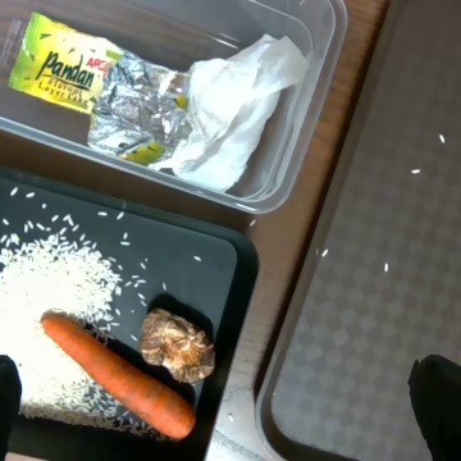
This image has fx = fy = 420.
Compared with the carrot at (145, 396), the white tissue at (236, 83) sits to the right in the photo.
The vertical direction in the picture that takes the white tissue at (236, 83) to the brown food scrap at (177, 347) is down.
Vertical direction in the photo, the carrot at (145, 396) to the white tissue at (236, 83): up.
